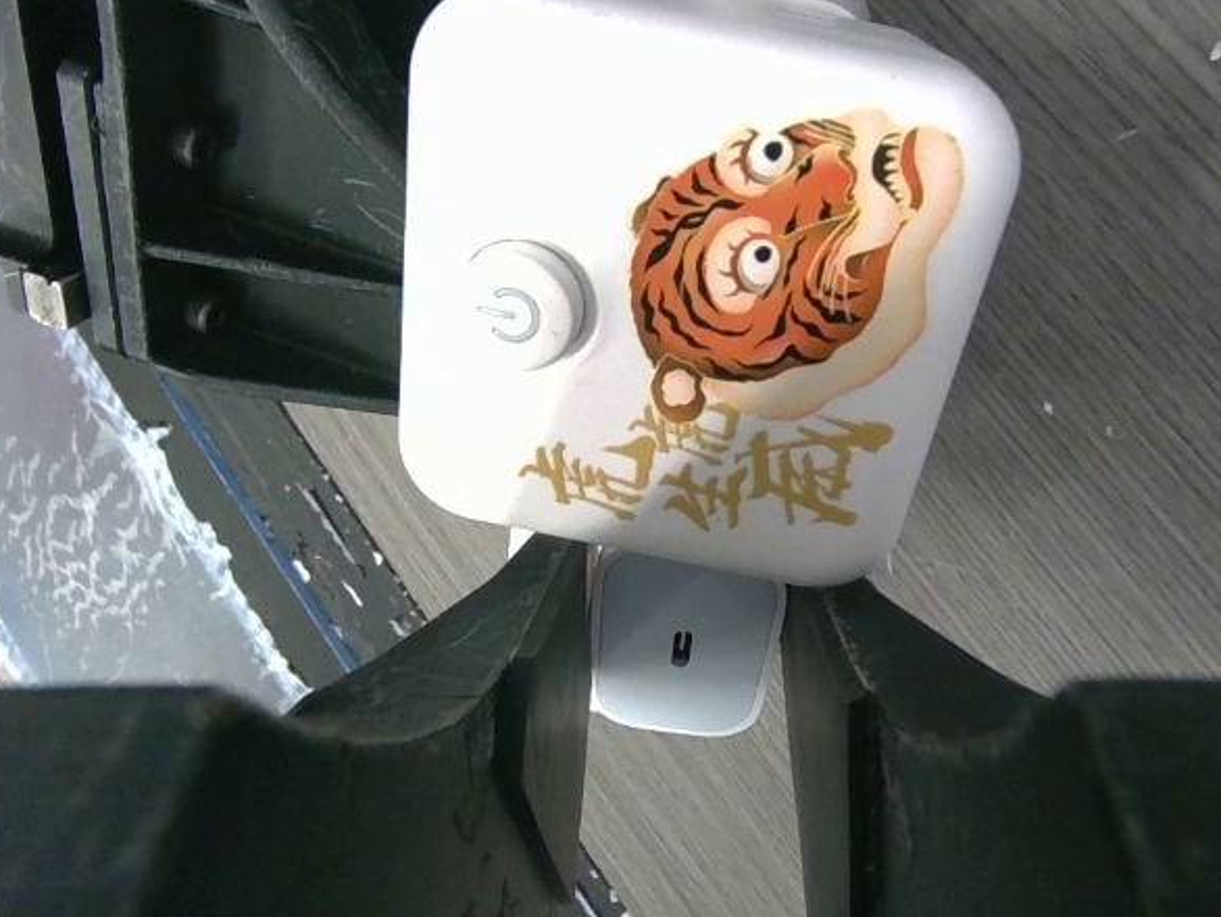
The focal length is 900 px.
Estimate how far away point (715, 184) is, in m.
0.084
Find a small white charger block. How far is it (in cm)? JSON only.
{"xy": [717, 167], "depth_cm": 8.4}
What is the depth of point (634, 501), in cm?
10.0
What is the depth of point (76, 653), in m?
0.561
